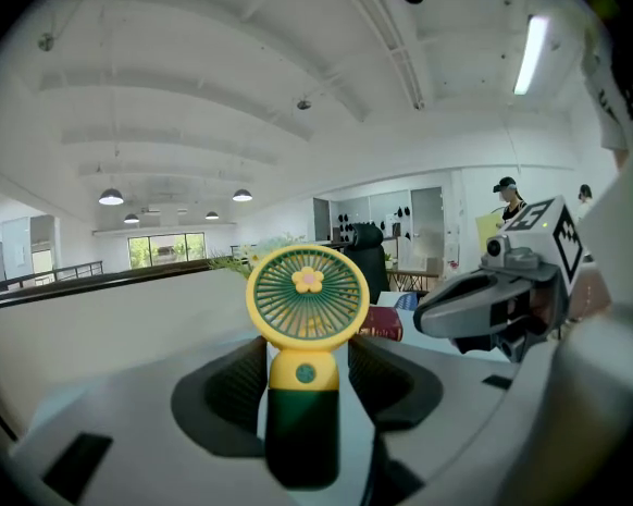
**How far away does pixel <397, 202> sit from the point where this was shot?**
4.19 m

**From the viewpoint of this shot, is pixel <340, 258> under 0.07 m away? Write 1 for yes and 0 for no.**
0

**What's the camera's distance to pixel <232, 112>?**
2.31 m

